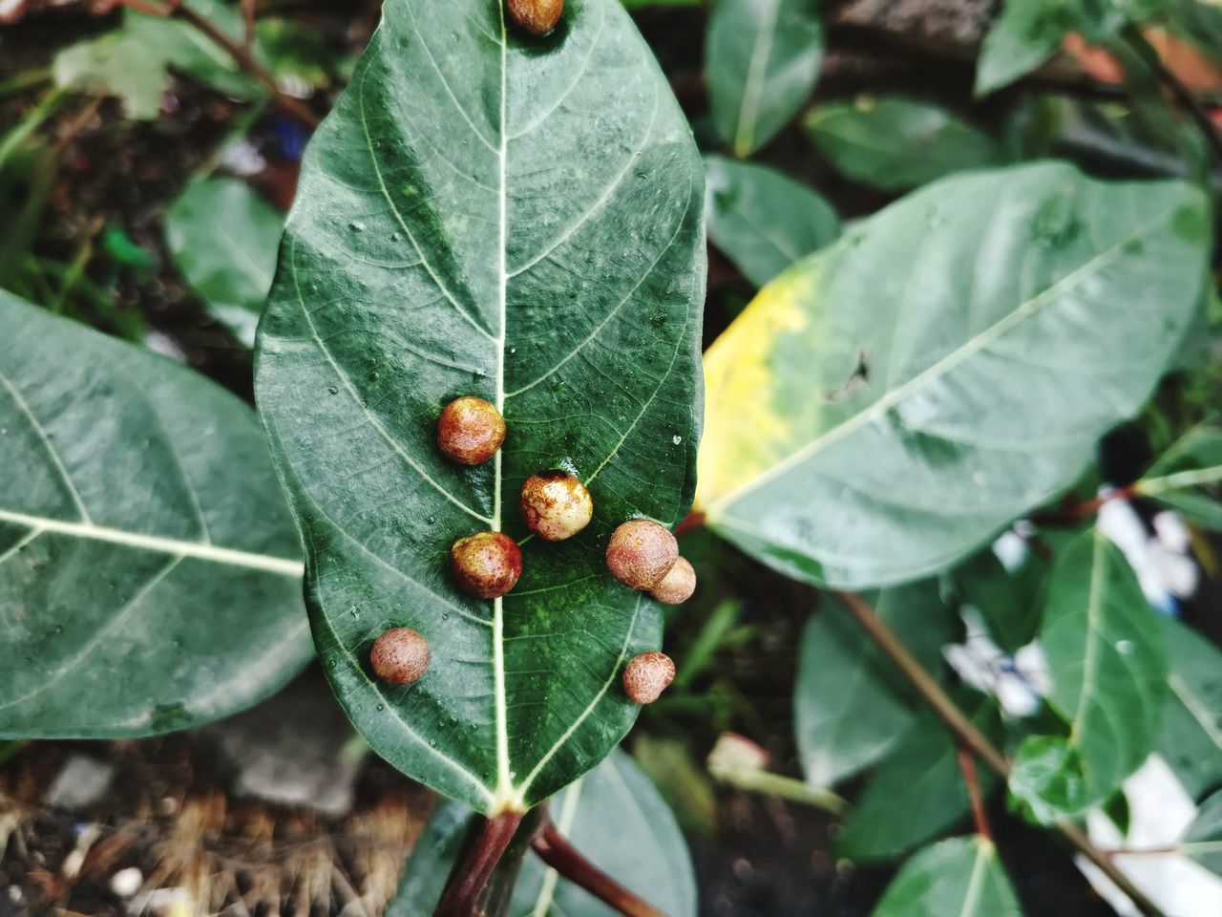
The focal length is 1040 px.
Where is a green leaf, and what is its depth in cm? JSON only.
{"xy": [942, 368], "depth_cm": 16.8}
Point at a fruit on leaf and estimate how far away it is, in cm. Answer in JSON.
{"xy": [557, 505], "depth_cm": 12.1}
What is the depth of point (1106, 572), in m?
0.18
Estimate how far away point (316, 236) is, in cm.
11.4
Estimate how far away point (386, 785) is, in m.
0.24
